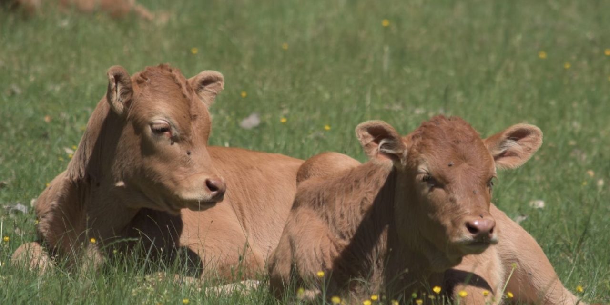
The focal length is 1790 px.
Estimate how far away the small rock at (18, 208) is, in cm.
1427.3
